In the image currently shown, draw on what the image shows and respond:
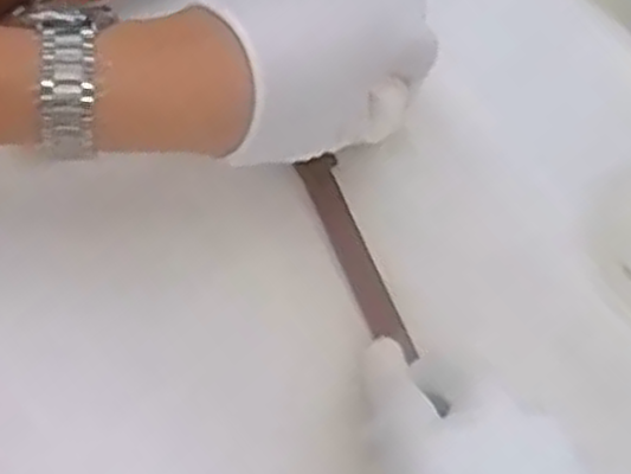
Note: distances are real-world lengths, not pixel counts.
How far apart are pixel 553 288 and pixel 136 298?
205 millimetres

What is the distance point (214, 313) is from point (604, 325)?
19.1cm

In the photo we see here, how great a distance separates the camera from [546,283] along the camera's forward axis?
0.47m

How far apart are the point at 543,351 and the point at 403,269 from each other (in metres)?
0.08

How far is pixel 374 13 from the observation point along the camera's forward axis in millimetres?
397

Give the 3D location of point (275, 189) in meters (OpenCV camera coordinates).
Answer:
(-0.020, -0.024, 0.457)

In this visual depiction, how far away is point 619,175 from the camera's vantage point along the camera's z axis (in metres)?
0.50

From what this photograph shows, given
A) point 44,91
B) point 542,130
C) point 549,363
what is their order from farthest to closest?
point 542,130 → point 549,363 → point 44,91

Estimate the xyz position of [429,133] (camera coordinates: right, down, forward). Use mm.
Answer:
(61, -56, 496)

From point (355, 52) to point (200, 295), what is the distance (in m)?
0.13

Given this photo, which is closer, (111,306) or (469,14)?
(111,306)

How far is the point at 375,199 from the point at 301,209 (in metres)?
0.04

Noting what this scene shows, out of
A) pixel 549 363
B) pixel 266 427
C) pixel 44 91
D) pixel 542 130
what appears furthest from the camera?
pixel 542 130

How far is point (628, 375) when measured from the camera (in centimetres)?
46.2

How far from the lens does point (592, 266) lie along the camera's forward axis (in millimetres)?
478

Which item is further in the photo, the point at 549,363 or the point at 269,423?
the point at 549,363

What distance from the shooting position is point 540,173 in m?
0.50

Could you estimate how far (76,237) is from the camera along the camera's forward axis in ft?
1.41

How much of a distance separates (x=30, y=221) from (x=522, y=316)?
241 millimetres

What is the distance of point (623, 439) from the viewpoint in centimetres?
45.3

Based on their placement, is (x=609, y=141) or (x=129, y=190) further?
(x=609, y=141)

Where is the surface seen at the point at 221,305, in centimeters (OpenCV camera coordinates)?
(-4.4, 3.2, 43.3)

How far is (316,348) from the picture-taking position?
427 millimetres
